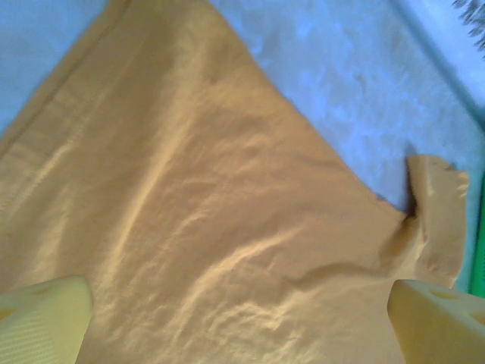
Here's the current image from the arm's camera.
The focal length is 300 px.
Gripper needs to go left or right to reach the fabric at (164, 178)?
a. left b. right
a. left
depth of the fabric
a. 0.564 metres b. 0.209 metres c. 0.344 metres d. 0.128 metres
b. 0.209 metres
